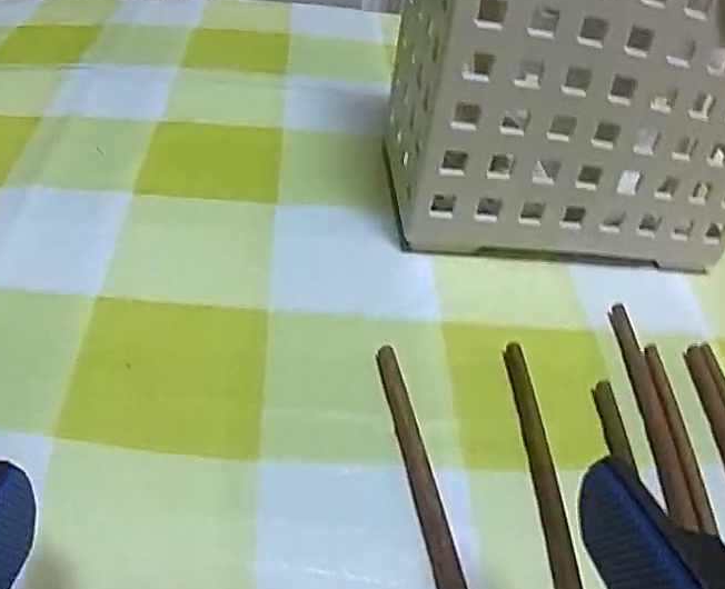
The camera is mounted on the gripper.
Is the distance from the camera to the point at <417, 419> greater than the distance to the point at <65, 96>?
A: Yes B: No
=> B
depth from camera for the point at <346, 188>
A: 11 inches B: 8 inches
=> A
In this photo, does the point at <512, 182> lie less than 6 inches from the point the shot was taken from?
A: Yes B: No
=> B
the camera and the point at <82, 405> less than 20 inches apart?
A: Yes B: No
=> A
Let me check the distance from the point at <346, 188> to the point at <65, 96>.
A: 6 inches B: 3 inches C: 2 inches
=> A
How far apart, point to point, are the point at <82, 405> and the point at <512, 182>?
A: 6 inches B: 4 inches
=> A
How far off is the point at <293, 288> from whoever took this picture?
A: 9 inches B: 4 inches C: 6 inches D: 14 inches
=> A
